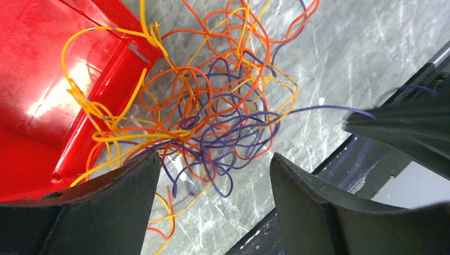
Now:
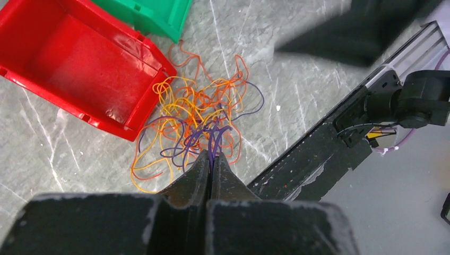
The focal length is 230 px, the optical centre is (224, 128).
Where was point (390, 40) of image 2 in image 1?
moved
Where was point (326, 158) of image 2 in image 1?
[369, 166]
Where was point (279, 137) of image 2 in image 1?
[317, 145]
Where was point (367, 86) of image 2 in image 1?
[436, 64]
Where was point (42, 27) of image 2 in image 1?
out of view
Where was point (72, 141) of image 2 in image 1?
out of view
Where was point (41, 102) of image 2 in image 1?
out of view
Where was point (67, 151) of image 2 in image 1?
out of view
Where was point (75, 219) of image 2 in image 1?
on the gripper
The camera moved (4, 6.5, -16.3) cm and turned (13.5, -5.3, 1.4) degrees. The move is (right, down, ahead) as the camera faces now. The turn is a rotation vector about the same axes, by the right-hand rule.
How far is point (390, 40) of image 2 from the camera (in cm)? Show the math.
In image 1: it moved, so can't triangulate
Depth ≈ 16.3 cm
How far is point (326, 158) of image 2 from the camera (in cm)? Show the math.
In image 1: (369, 166)
Lens distortion: small
Without the rotation = (369, 166) rotated by (-13.5, 5.3, -1.4) degrees = (415, 226)
Disparity in x = 415 − 326 = 89 px
Pixels from centre = 415 − 224 = 191 px
Depth = (focal length × move right − pixels from centre × move ahead) / disparity = (230 × 4 − 191 × (-16.3)) / 89 = (920 − (-3113.3)) / 89 = 4033.3 / 89 = 45.3 cm
